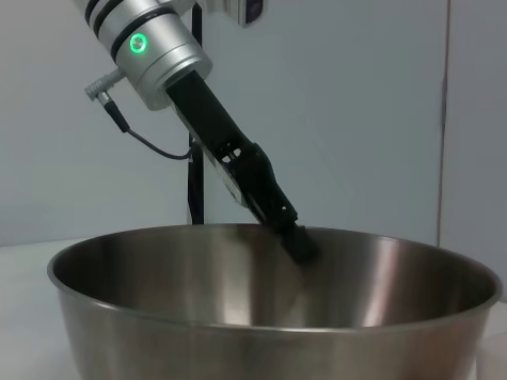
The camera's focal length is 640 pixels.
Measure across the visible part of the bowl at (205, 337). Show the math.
Real size ≈ 18.3 cm
Opposite edges: (67, 332), (481, 332)
Apparent size = 481 − 67 = 414 px
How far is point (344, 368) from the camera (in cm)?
24.6
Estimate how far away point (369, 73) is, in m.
0.711
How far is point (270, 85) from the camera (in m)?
0.836
